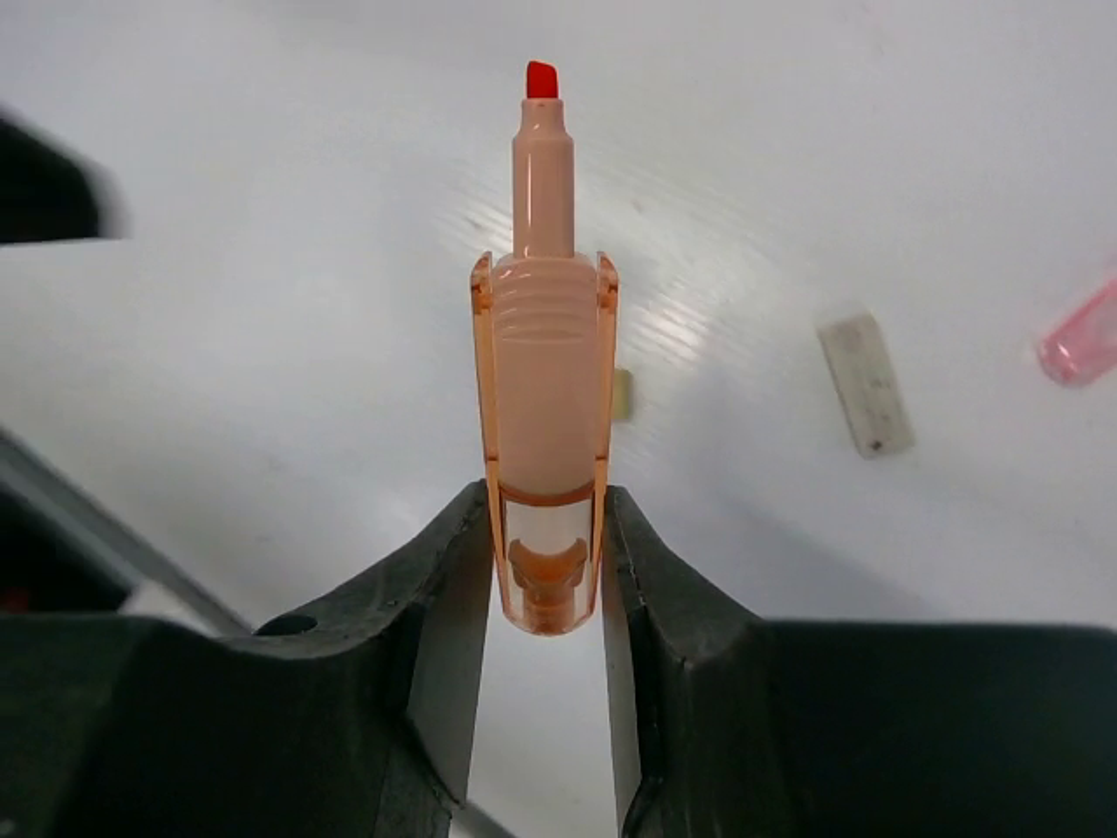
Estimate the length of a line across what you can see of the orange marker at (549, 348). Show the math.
Actual size ≈ 2.5 cm
Endpoints: (475, 348), (613, 348)
Size in pixels = 613 − 475 = 138 px
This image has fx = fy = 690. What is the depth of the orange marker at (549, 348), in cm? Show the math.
Distance from the camera = focal length × actual size / size in pixels = 690 × 2.5 / 138 = 12.5 cm
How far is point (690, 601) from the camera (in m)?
0.086
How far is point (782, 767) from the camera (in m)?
0.034
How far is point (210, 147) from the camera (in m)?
0.364
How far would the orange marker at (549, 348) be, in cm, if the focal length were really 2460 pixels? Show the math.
Distance from the camera = focal length × actual size / size in pixels = 2460 × 2.5 / 138 = 44.6 cm
